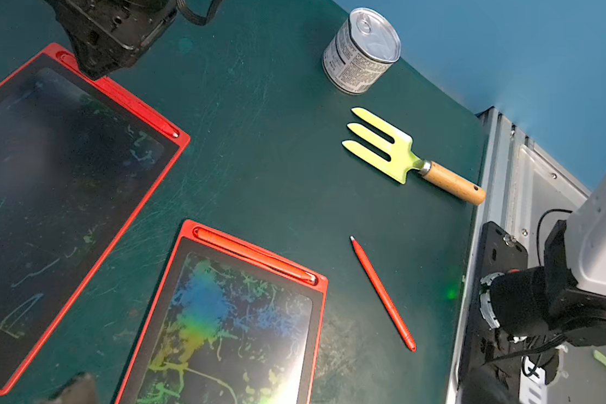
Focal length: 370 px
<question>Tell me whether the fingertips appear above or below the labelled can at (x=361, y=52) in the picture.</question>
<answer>Below</answer>
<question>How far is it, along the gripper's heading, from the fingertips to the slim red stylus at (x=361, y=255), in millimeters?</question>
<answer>226 millimeters</answer>
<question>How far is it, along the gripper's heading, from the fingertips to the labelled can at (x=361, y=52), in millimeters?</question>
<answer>351 millimeters</answer>
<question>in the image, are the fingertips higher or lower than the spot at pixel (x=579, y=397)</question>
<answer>Higher</answer>
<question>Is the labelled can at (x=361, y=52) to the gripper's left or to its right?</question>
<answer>Right</answer>
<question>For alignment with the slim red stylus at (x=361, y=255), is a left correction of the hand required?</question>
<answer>No</answer>
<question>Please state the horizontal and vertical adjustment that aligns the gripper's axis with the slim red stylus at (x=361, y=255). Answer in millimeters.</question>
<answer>80 millimeters to the right / 152 millimeters down</answer>
